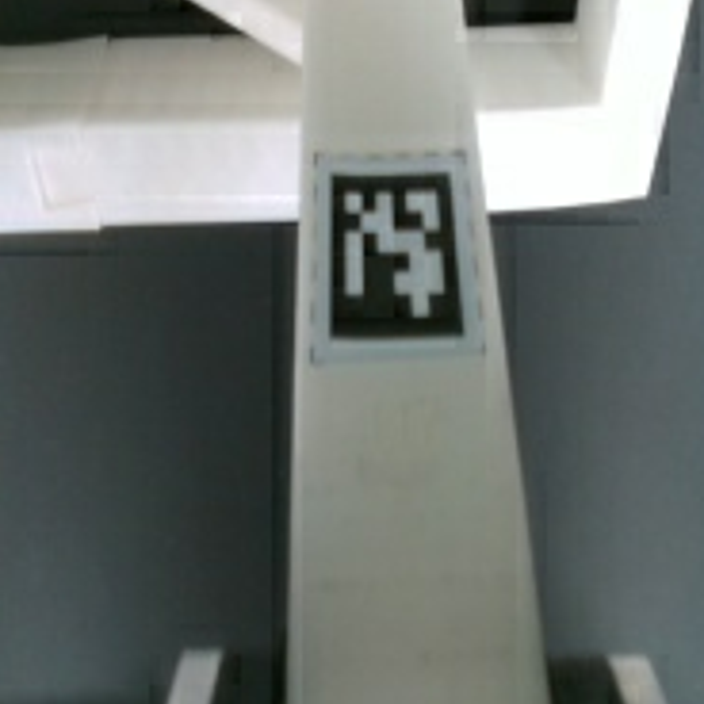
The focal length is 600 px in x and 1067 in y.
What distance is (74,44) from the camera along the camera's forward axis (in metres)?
0.198

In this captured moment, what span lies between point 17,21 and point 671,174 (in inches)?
8.91

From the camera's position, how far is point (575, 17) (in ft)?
0.645

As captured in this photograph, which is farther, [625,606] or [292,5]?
[625,606]

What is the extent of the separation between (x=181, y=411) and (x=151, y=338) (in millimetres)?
26

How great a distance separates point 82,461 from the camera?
0.280 m

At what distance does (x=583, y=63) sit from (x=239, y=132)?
0.348 ft

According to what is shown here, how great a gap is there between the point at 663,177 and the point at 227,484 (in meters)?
0.198

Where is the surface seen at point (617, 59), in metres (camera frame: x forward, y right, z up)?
(0.170, 0.075, 0.047)

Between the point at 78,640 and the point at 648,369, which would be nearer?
the point at 648,369

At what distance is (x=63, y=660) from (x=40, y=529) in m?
0.066

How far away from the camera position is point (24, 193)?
18.6cm

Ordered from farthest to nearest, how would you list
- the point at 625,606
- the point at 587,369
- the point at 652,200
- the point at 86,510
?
the point at 625,606, the point at 86,510, the point at 587,369, the point at 652,200

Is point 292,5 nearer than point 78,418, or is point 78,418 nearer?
point 292,5

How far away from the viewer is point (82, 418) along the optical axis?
0.269m

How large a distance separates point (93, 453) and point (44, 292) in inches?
2.08

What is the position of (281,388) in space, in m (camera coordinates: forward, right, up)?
(0.262, -0.031, -0.009)

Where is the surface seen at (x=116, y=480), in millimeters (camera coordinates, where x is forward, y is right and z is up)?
(285, -109, -34)

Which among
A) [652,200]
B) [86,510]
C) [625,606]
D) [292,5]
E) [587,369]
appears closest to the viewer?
[292,5]

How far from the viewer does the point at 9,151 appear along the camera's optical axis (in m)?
0.181

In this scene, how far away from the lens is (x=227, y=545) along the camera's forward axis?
11.99 inches

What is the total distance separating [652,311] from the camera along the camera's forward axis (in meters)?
0.247

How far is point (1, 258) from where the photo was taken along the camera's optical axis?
9.26 inches
